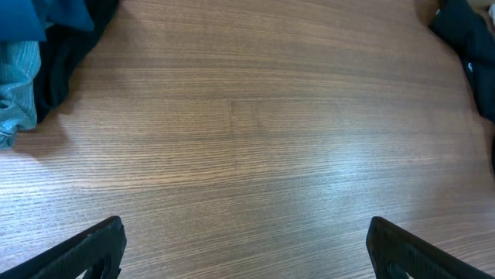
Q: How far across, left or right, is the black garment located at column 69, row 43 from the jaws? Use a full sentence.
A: The left/right gap between the gripper fingers and the black garment located at column 69, row 43 measures 172 millimetres left.
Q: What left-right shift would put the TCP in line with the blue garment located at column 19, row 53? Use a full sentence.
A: The lateral shift required before the jaws line up with the blue garment located at column 19, row 53 is 184 millimetres left.
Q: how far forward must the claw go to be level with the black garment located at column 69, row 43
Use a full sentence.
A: Only counting the approach direction, the black garment located at column 69, row 43 is forward of the fingertip plane by 187 millimetres.
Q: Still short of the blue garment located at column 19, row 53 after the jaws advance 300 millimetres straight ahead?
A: no
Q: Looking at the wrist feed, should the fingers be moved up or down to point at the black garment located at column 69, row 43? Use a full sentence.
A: Pointing the TCP at the black garment located at column 69, row 43 means moving it in the image up.
